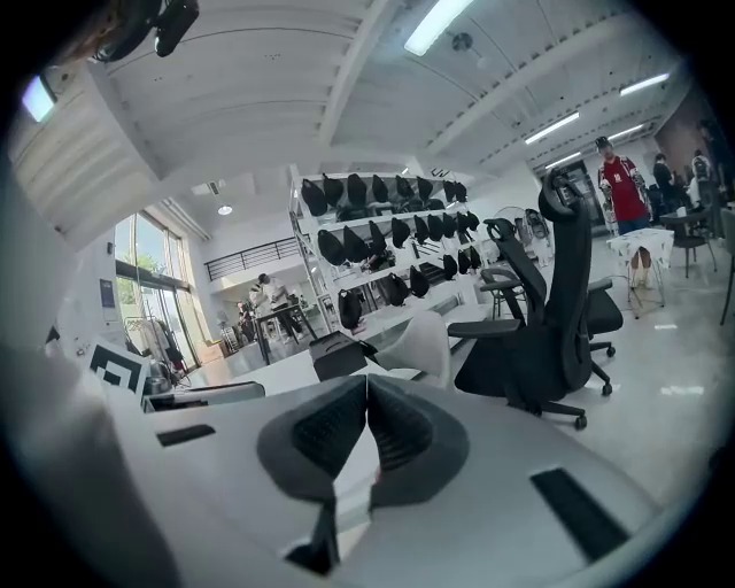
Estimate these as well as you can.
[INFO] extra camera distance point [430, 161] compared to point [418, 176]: 0.96 m.
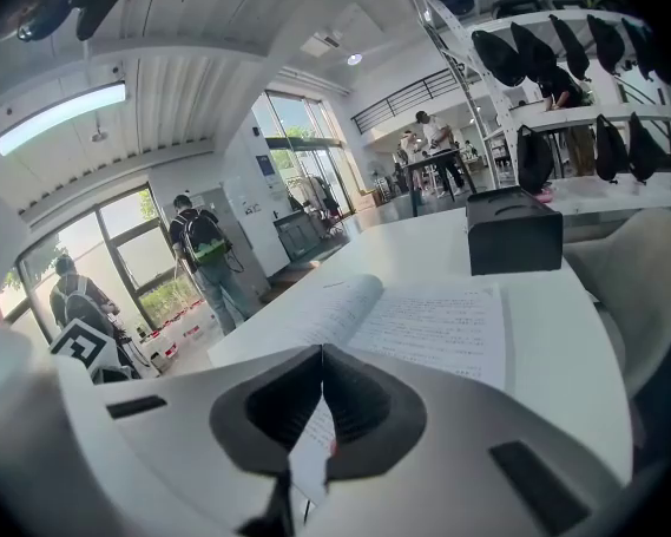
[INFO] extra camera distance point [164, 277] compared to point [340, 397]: 2.00 m.
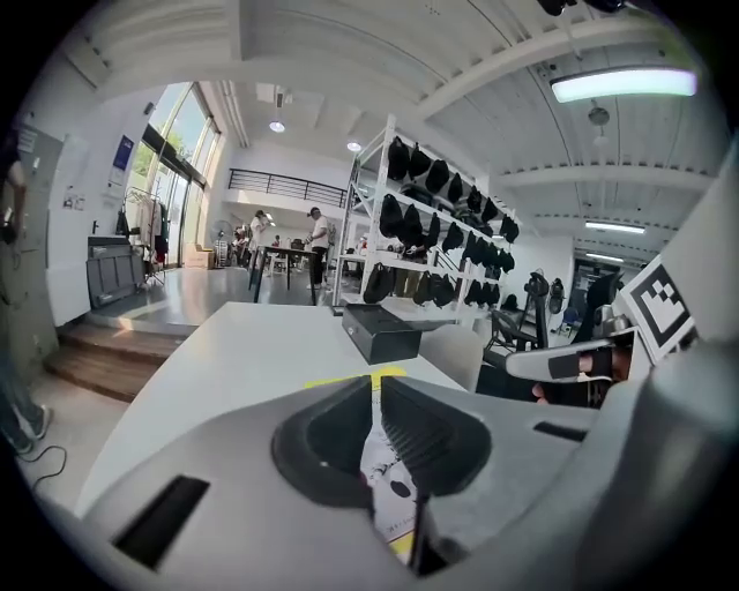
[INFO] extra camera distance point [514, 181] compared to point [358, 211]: 0.65 m.
